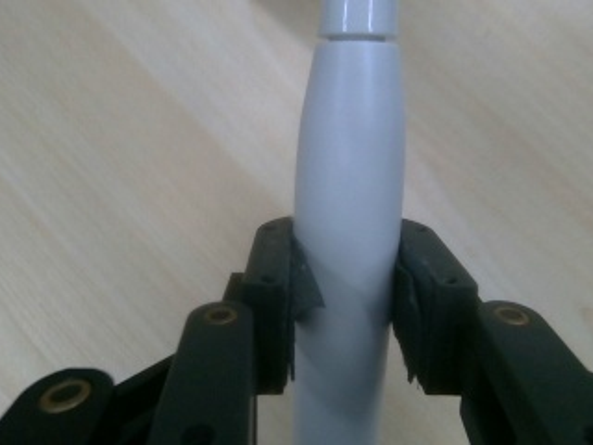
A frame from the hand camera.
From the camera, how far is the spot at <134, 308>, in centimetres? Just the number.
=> 18.3
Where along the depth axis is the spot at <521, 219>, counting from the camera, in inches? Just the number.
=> 7.3
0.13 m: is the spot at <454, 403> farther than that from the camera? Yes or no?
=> yes
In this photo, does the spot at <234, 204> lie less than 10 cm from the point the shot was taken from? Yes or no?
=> no
